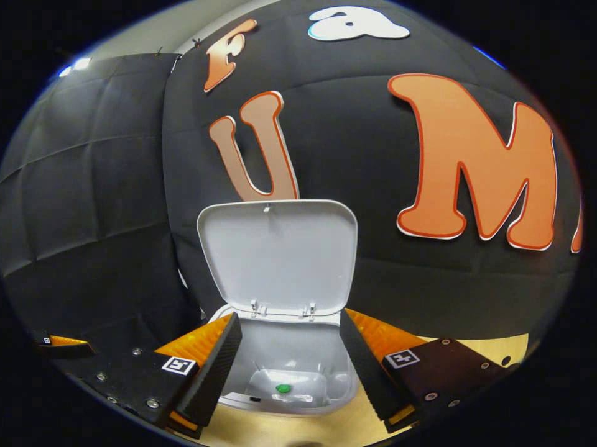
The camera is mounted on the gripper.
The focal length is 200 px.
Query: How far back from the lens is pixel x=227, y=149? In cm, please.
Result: Approximately 42.2 cm
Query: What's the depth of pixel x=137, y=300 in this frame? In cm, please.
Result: Approximately 56.9 cm
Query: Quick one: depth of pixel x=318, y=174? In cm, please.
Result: Approximately 35.9 cm
